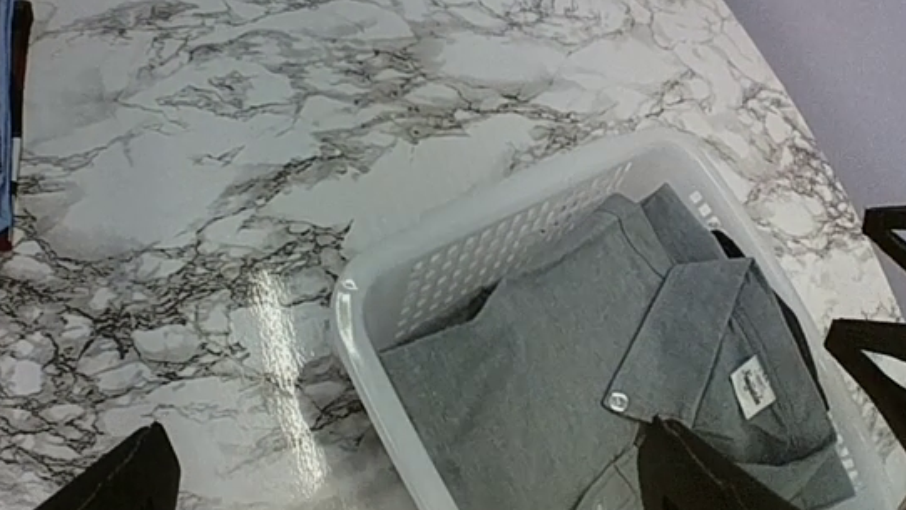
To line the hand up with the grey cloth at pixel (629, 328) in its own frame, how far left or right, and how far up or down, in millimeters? right: 129, down: 120
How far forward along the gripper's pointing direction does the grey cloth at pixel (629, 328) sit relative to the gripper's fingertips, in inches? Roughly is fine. 7
